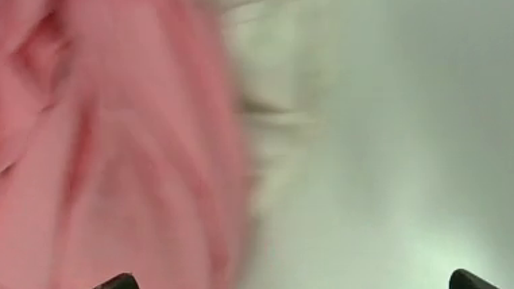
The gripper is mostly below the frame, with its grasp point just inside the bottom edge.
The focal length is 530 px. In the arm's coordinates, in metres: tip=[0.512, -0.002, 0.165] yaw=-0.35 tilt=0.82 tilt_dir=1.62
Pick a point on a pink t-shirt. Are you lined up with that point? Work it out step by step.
Pink t-shirt: pixel (72, 135)
Spot straight below the gripper: (393, 218)
Offset right in the image ≈ -0.156 m
Offset up in the image ≈ 0.044 m
Image right, in the arm's axes = (cos(yaw), sin(yaw)) = (cos(-0.35), sin(-0.35)) = (0.939, -0.343)
Image up, in the arm's axes = (-sin(yaw), cos(yaw)) = (0.343, 0.939)
Move = offset right * image right + offset up * image up = -0.156 * (0.939, -0.343) + 0.044 * (0.343, 0.939) = (-0.131, 0.095) m
Target = tip + move = (0.512, -0.002) + (-0.131, 0.095) = (0.381, 0.093) m
Distance to move = sqrt((-0.131)^2 + 0.095^2) = 0.162 m
Lined up (within 0.02 m)? 0.162 >= 0.02, so no
